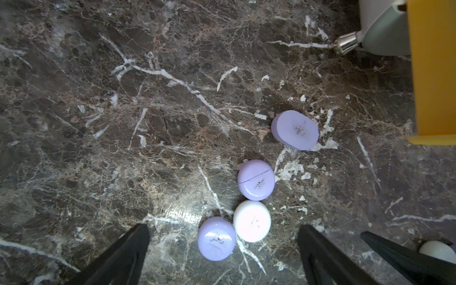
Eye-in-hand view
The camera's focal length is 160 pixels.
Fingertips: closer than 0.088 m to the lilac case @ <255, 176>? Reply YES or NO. NO
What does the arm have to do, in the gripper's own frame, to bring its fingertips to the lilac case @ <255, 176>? 0.041 m right, then 0.038 m down, then 0.098 m forward
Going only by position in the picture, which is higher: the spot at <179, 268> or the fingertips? the fingertips
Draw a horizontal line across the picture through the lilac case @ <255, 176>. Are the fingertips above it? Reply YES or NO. NO
